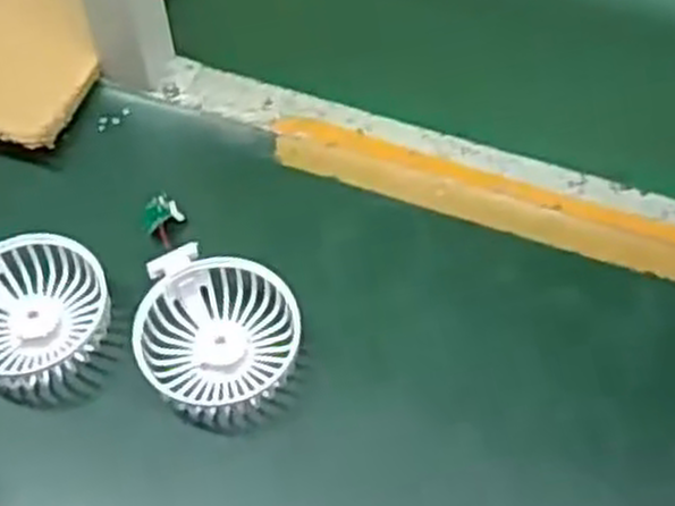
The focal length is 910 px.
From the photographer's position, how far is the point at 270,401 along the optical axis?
0.50 m

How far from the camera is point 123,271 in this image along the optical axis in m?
0.55

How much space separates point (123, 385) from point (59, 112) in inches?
7.59

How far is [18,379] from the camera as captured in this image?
50.2 centimetres

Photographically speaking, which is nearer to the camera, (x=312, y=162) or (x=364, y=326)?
(x=364, y=326)

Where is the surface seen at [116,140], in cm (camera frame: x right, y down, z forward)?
(-14.8, -7.6, 60.6)

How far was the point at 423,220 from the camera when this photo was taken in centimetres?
55.7

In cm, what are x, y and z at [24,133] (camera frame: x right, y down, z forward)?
(-20.1, -7.7, 58.0)

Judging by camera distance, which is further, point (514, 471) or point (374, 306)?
point (374, 306)

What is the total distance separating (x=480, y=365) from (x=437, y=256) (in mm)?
74

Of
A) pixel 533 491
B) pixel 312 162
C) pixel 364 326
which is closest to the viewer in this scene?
pixel 533 491

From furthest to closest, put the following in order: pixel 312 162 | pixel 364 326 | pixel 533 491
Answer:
pixel 312 162
pixel 364 326
pixel 533 491

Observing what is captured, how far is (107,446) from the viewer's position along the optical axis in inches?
19.55

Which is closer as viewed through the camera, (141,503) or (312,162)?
(141,503)

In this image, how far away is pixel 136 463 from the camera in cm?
49.1

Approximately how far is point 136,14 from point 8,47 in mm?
113

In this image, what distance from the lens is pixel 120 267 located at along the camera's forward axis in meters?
0.55

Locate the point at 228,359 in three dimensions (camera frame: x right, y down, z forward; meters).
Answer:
(-0.061, 0.059, 0.507)

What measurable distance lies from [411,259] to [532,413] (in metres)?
0.12

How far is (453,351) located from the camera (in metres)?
0.51

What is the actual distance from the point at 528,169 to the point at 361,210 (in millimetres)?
110

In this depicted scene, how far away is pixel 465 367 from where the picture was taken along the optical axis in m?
0.50

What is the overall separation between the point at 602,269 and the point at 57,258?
1.063 ft
